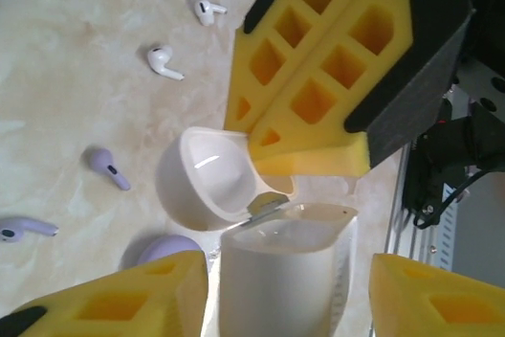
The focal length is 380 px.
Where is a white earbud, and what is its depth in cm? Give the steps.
Pixel: (160, 56)
Edge pixels: (156, 47), (170, 78)
Size in pixels = sqrt((170 - 156)^2 + (78 - 47)^2) = 34 px
Actual size: about 2.6 cm
Depth = focal length * actual size / size in pixels = 380 * 2.6 / 34 = 29.1 cm
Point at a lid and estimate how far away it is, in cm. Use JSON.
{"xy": [208, 180], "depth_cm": 8.5}
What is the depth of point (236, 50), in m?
0.110
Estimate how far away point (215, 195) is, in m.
0.086
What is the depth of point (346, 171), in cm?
10.6
